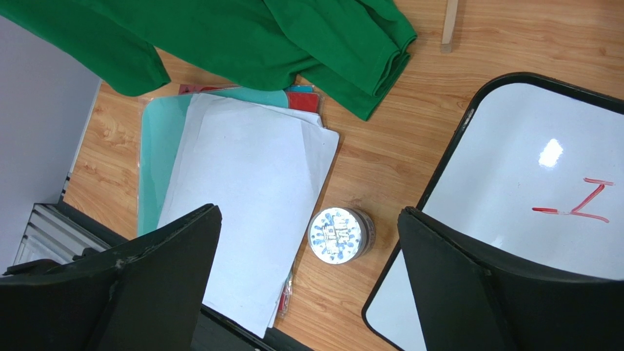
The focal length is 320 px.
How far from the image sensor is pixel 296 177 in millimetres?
435

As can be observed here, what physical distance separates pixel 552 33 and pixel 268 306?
18.80 inches

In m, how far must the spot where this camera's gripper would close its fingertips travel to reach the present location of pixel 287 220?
0.289

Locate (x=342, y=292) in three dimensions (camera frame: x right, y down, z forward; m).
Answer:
(0.045, 0.153, 0.408)

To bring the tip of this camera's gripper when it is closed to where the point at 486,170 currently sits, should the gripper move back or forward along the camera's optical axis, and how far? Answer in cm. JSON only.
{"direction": "forward", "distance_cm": 6.1}

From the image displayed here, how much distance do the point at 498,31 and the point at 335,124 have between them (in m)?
0.227

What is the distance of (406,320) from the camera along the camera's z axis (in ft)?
1.032

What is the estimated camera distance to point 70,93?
0.662m

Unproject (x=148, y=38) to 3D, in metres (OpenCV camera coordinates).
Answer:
(-0.216, -0.184, 0.421)

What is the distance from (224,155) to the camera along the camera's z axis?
0.471m

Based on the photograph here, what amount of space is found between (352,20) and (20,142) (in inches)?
27.04

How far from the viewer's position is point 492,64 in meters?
0.372

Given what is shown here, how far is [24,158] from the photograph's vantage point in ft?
2.105

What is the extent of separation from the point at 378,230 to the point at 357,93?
0.183 m

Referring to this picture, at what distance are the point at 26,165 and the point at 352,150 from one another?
2.247 ft

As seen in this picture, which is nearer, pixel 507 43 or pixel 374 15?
pixel 507 43

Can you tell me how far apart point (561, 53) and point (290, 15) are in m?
0.325

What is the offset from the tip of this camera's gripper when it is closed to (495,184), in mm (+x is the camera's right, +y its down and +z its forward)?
(127, -10, 62)

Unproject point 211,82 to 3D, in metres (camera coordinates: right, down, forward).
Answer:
(-0.166, -0.157, 0.538)

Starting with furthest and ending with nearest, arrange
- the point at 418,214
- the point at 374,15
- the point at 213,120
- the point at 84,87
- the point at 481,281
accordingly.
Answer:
the point at 84,87, the point at 213,120, the point at 374,15, the point at 418,214, the point at 481,281

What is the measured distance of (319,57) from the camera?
429 millimetres

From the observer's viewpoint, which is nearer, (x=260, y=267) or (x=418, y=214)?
(x=418, y=214)

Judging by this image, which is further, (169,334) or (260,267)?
(260,267)

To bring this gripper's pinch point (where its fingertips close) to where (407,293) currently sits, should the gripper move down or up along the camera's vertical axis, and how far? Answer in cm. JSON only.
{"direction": "down", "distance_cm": 9.7}

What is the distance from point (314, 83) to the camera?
0.455m

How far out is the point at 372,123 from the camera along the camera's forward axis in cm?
42.0

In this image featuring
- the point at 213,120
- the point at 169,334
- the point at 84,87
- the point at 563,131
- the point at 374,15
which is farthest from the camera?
the point at 84,87
